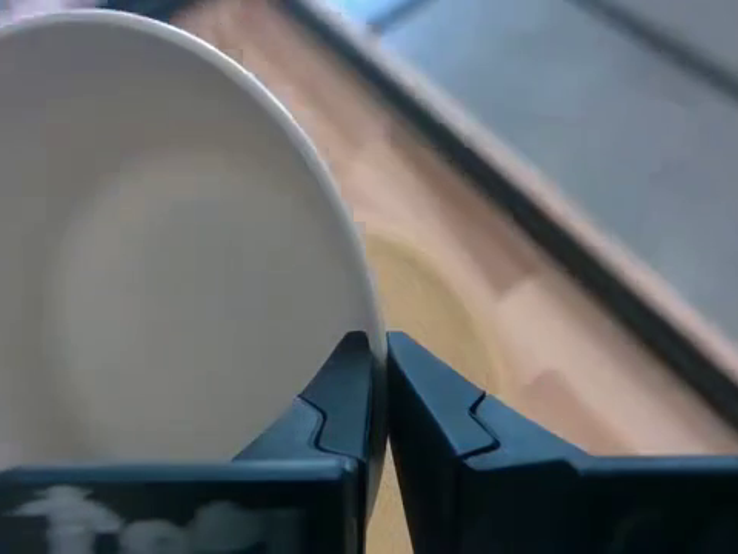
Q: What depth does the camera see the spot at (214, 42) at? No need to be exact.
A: ~481 millimetres
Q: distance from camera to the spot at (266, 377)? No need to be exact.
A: ~140 millimetres
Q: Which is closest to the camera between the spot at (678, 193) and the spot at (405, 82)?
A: the spot at (405, 82)
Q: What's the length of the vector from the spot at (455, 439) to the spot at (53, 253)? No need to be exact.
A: ~139 millimetres
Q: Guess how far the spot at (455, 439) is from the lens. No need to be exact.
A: ~65 millimetres
